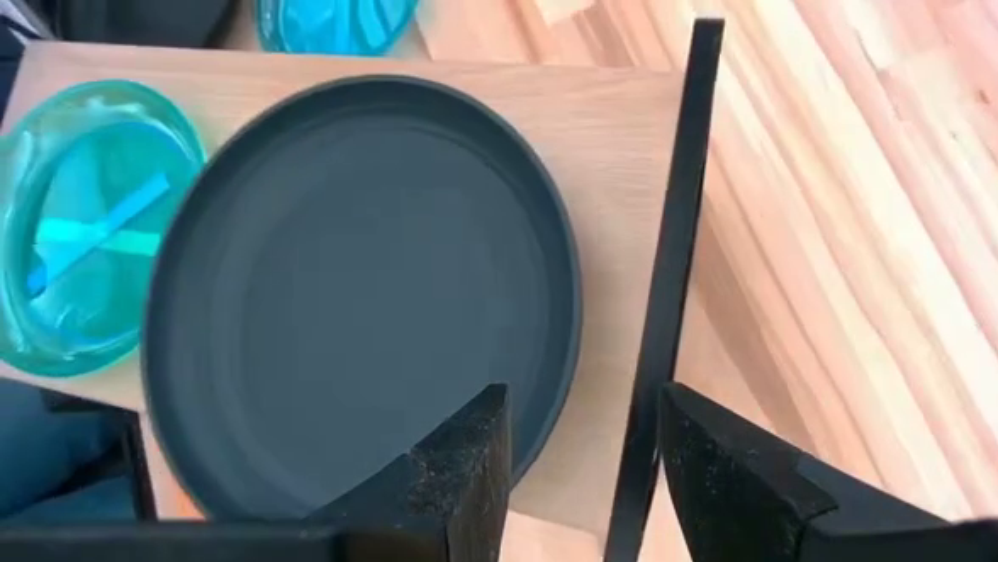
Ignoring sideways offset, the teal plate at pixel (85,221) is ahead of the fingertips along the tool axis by 197mm.
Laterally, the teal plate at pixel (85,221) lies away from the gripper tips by 256mm left.
